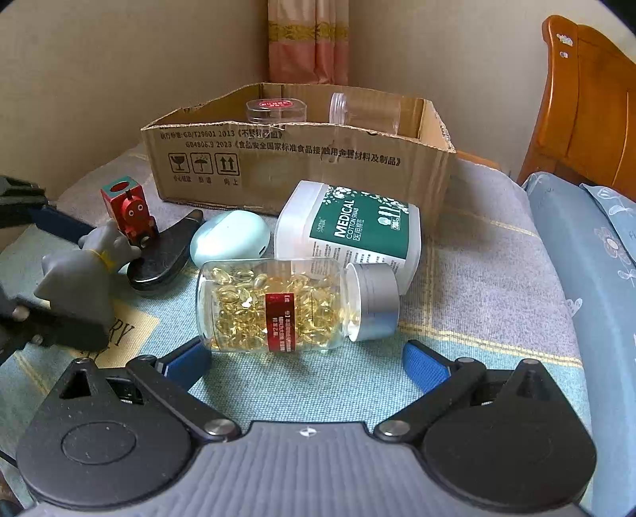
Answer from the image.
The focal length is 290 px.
[INFO] greater camera distance (the pale blue egg-shaped case @ x=230, y=243, the red label @ x=276, y=103): red label
[INFO] distance camera to pixel x=533, y=131 (cm): 77.9
[INFO] distance camera to the open-topped brown cardboard box @ x=302, y=159 (cm): 20.4
[INFO] farther from lens, the grey checked blanket @ x=489, y=286 or the green label @ x=350, y=229: grey checked blanket
[INFO] camera depth of pixel x=299, y=328 (cm): 12.5
[INFO] pixel x=396, y=387 distance from viewpoint (cm): 13.6
